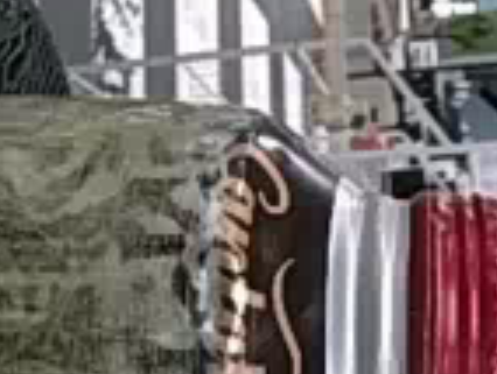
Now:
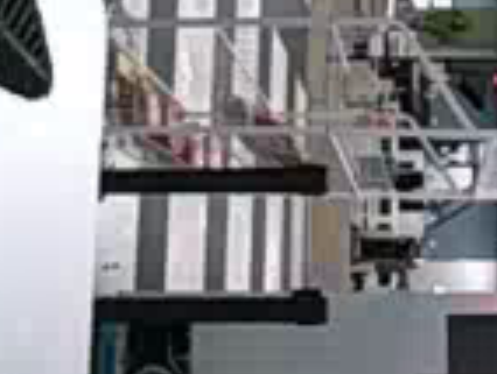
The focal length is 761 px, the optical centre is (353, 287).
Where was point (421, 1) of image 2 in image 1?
[442, 10]
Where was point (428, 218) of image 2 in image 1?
hidden
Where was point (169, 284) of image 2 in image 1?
hidden
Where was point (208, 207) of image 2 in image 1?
hidden
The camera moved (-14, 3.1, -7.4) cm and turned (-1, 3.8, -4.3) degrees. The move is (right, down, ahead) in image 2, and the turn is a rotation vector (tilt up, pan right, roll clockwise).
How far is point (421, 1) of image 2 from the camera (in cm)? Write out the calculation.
In image 1: (442, 10)
Lens distortion: small
With the camera's turn undone = (442, 10) rotated by (1, -3.8, 4.3) degrees = (413, 2)
Shift in x = 413 - 421 = -8 px, too small to triangulate
Depth ≈ 582.5 cm
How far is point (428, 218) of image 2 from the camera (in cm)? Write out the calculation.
In image 1: hidden, so can't triangulate
Depth ≈ 543.7 cm
